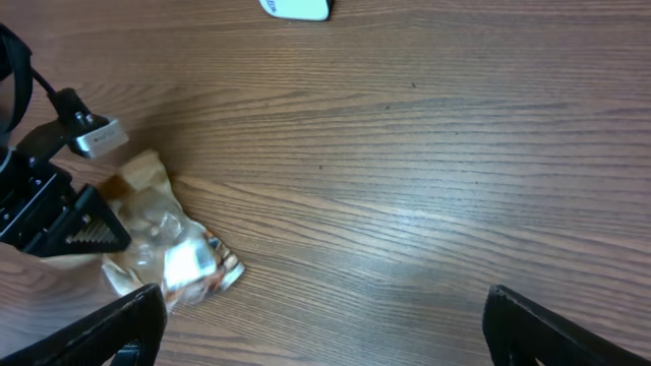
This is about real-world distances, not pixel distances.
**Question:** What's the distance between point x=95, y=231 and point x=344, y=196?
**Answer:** about 23.9 centimetres

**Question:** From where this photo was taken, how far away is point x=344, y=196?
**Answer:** about 35.2 centimetres

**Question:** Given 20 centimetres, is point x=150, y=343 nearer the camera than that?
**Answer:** yes

